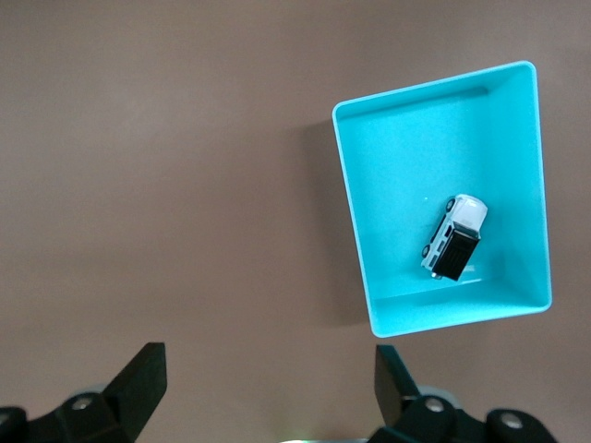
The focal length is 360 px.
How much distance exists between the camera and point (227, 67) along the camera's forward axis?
52.8 centimetres

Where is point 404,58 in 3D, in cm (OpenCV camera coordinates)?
(15.4, -23.8, 51.3)

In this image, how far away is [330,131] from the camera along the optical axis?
0.540 meters

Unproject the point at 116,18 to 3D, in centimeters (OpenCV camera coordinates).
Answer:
(-26.7, -30.2, 52.2)

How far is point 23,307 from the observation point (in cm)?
62.9

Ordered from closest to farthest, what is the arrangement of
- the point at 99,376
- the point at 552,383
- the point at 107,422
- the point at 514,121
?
1. the point at 107,422
2. the point at 514,121
3. the point at 552,383
4. the point at 99,376

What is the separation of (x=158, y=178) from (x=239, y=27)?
10.24 inches

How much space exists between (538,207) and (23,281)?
81.8 cm

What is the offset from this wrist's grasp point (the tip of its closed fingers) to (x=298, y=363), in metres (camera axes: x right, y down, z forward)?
(0.012, 0.186, 0.460)

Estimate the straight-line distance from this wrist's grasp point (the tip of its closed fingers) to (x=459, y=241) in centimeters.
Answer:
42.0

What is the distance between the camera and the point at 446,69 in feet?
1.684

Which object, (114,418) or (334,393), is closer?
(114,418)

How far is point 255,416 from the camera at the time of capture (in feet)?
2.136

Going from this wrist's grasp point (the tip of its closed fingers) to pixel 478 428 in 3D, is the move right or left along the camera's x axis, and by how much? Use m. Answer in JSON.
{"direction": "right", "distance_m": 0.063}

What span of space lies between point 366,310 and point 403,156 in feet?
0.846

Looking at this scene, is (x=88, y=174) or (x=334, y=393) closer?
(x=88, y=174)

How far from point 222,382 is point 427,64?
2.044 ft

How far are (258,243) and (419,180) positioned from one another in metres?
0.273

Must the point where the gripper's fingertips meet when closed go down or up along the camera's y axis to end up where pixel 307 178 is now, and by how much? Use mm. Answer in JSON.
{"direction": "up", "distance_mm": 129}

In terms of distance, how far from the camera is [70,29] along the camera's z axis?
0.529 meters

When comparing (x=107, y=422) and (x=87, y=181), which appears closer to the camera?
(x=107, y=422)

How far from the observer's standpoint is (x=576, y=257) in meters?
0.559

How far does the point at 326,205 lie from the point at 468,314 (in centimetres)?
25.8

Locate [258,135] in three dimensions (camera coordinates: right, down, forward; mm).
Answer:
(-61, -134, 547)

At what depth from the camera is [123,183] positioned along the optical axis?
573mm

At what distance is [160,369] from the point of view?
0.477ft

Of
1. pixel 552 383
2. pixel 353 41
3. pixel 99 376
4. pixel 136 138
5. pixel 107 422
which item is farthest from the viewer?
pixel 99 376
